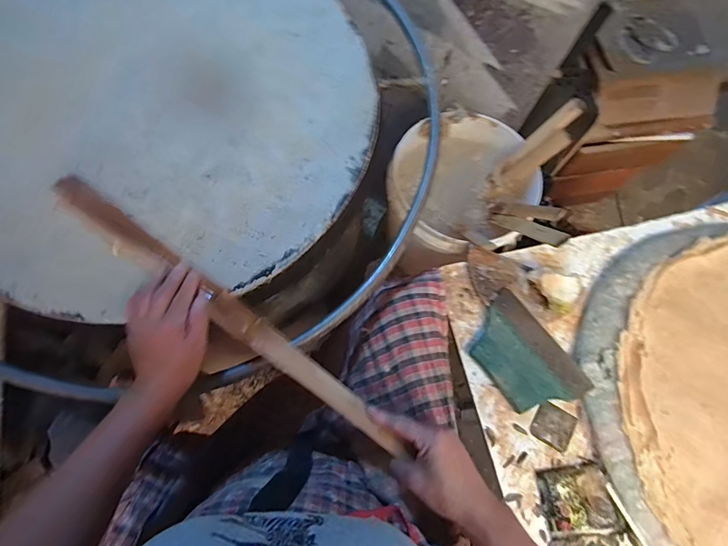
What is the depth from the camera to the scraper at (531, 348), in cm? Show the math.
Edge pixels: (493, 299), (580, 398)
Physical size across the view ≈ 21.4 cm
Size in the image = √((580 − 493)² + (398 − 299)²) = 132 px
Focal length ≈ 410 px
Depth = focal length × physical size ÷ size in the image = 410 × 21.4 ÷ 132 = 66.5 cm
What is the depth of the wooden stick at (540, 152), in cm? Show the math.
Edge pixels: (584, 102), (492, 197)
Physical size across the view ≈ 25.0 cm
Size in the image = √((584 − 492)² + (197 − 102)²) = 132 px
Depth = focal length × physical size ÷ size in the image = 410 × 25.0 ÷ 132 = 77.7 cm
